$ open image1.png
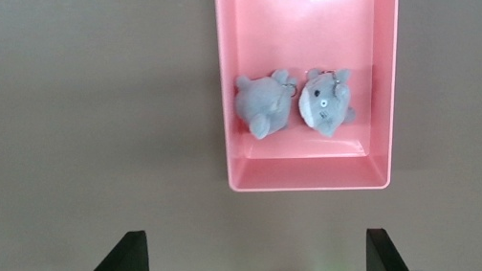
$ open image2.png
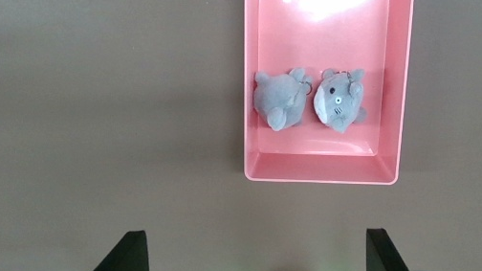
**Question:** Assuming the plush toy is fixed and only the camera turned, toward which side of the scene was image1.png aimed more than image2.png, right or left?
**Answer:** right

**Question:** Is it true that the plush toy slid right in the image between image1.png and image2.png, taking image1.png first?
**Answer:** yes

